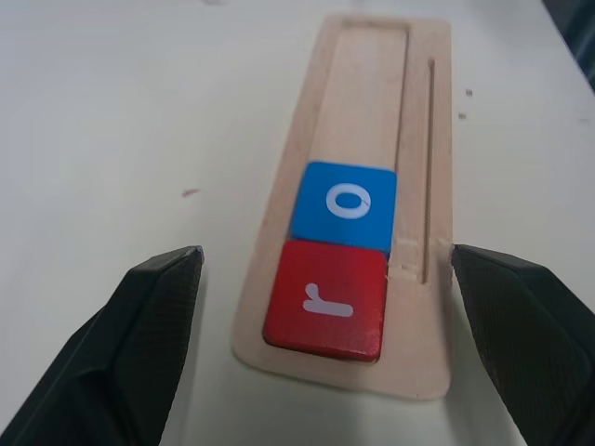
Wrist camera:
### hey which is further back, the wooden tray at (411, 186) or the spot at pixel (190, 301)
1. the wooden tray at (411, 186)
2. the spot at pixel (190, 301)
1. the wooden tray at (411, 186)

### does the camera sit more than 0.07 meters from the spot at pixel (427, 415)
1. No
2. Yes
2. Yes

